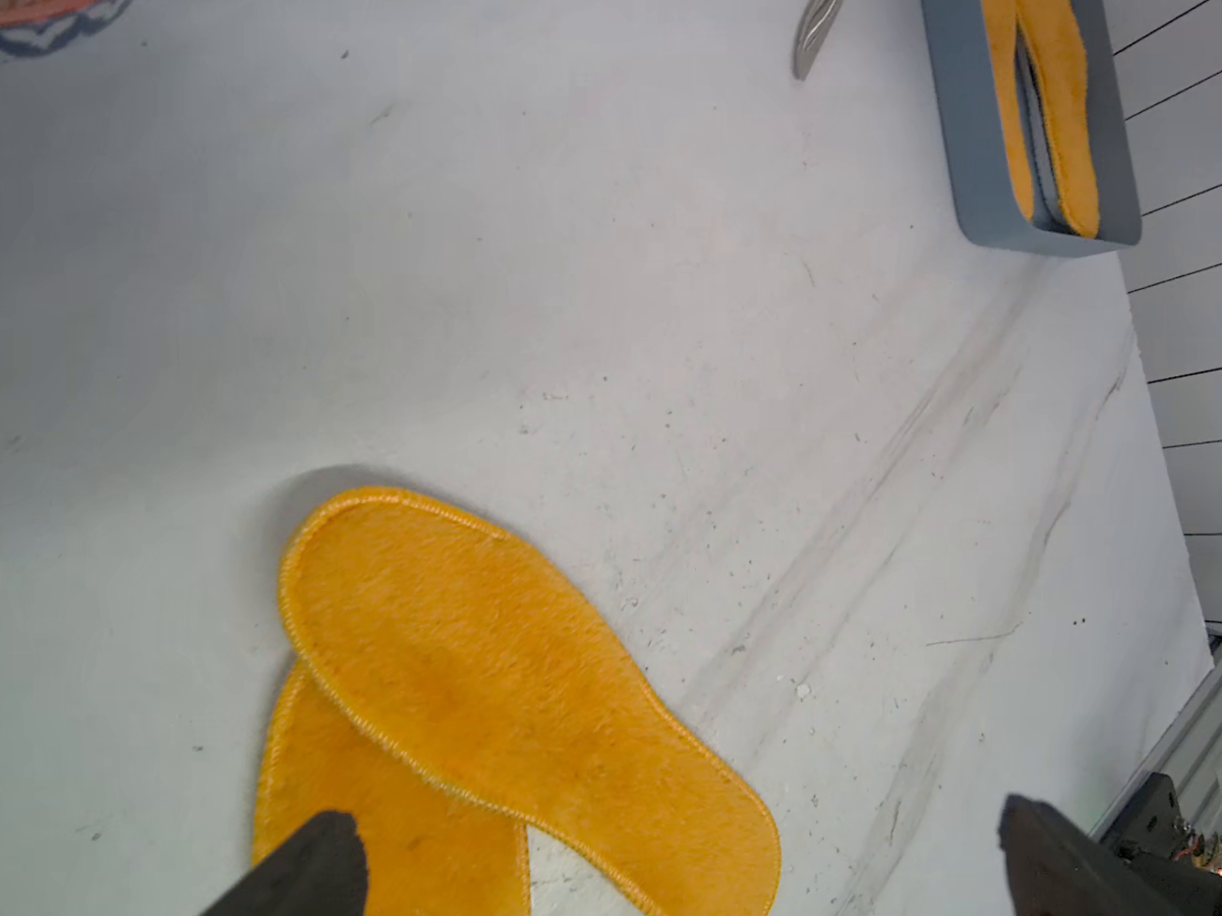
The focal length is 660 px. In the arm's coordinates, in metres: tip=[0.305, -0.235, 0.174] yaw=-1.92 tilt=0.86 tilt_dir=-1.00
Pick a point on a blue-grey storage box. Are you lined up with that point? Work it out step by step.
Blue-grey storage box: at (996, 223)
Spot straight below the gripper: (407, 698)
Error right in the image ≈ 0.334 m
Error up in the image ≈ 0.241 m
Image right, in the arm's axes = (cos(yaw), sin(yaw)) = (cos(-1.92), sin(-1.92)) = (-0.342, -0.940)
Image up, in the arm's axes = (-sin(yaw), cos(yaw)) = (0.940, -0.342)
Move = error right * image right + error up * image up = 0.334 * (-0.342, -0.940) + 0.241 * (0.940, -0.342) = (0.112, -0.396) m
Target = tip + move = (0.305, -0.235) + (0.112, -0.396) = (0.417, -0.631) m
Length of the move = sqrt(0.112^2 + (-0.396)^2) = 0.412 m
Lined up (within 0.02 m)? 0.412 >= 0.02, so no
